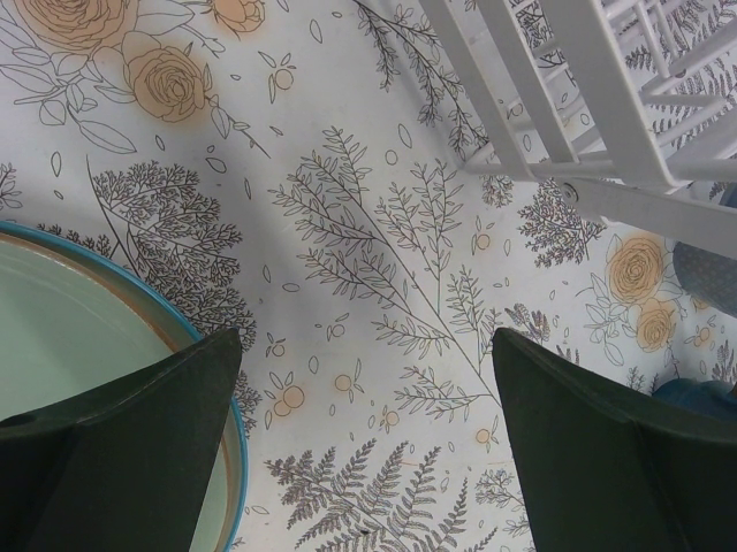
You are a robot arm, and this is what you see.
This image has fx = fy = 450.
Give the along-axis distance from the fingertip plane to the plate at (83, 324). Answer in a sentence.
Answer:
Ignoring sideways offset, the plate at (83, 324) is ahead of the fingertips along the gripper's axis by 0.009 meters.
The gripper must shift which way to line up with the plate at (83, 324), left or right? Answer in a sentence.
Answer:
Aligning the TCP with the plate at (83, 324) requires a shift to the left.
